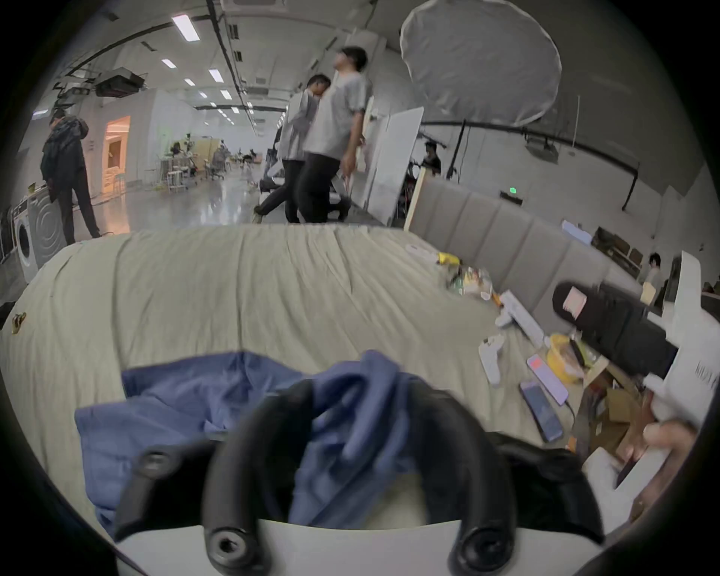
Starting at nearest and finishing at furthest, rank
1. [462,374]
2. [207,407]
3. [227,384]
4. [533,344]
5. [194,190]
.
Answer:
[207,407]
[227,384]
[462,374]
[533,344]
[194,190]

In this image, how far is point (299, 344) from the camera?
1.145 ft

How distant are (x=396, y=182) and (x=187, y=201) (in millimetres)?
3493

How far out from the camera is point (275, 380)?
0.276m

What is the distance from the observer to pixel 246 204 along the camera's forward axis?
2.895 m

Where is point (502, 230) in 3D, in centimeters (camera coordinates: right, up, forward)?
(54.7, 22.5, 68.7)

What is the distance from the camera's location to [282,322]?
1.251 feet

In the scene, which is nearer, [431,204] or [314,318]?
[314,318]

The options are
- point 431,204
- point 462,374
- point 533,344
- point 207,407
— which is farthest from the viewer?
point 431,204

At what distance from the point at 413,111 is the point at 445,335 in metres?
2.950

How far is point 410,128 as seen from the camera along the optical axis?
2.205 metres

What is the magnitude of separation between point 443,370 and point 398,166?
9.362ft

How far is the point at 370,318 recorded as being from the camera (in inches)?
17.90

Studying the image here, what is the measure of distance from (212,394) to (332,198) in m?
2.728

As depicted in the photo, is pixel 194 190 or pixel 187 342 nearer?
pixel 187 342

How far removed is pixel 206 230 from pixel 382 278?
66.9cm

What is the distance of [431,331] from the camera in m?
0.462

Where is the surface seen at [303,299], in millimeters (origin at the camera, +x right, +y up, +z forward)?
(-123, -21, 456)

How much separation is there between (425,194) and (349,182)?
11.015ft

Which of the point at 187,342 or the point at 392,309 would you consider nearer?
the point at 187,342

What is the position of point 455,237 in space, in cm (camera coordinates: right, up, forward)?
(43.2, 23.5, 89.4)

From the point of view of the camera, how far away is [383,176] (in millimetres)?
2945

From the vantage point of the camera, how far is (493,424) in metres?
0.272
